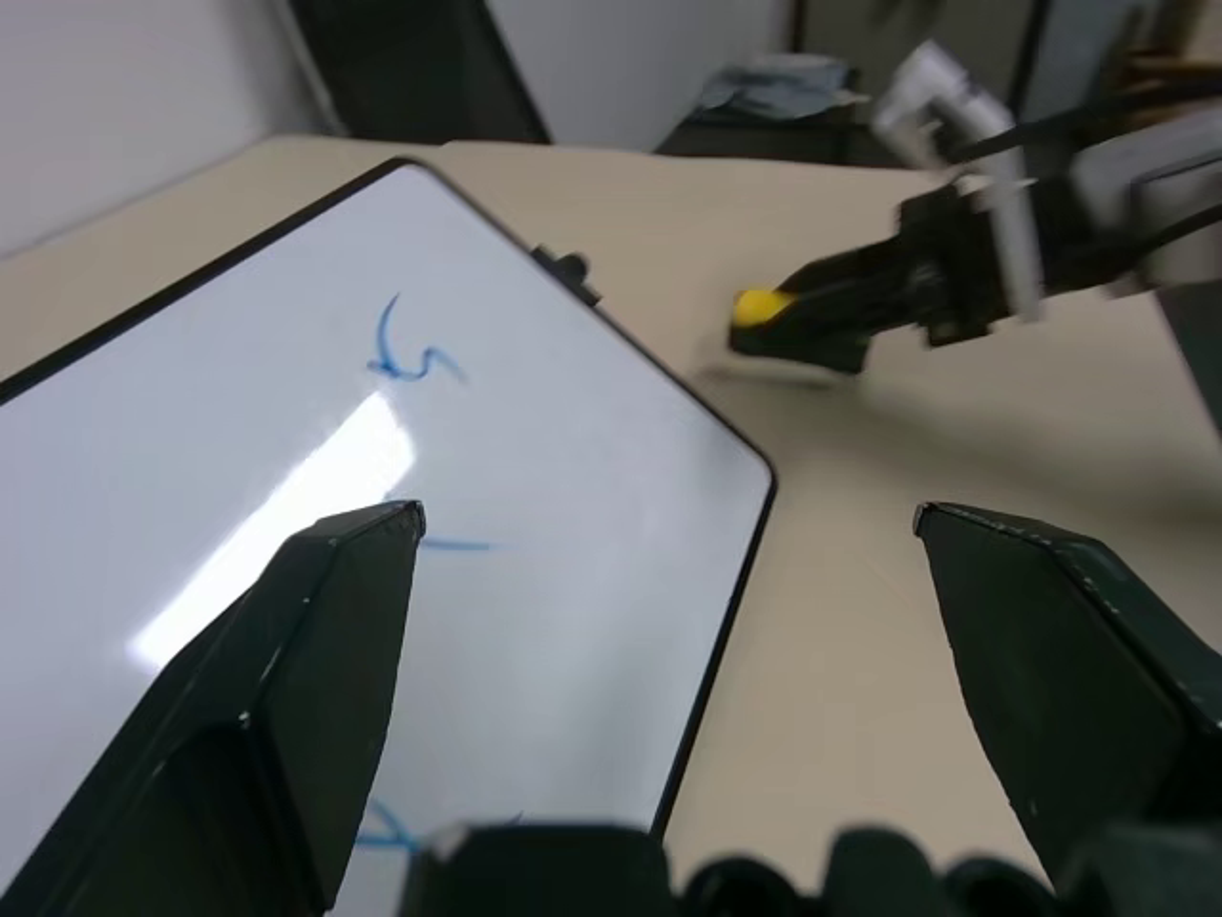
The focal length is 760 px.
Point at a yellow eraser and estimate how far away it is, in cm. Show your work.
Position in the image: (757, 306)
Endpoints: (734, 308), (785, 308)
Size in the image = 785 - 734 = 51 px
Real size: about 2.6 cm
Distance = focal length * real size / size in the image = 760 * 2.6 / 51 = 38.7 cm
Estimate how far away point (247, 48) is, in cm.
79.2
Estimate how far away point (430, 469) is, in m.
0.228
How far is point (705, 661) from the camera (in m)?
0.248
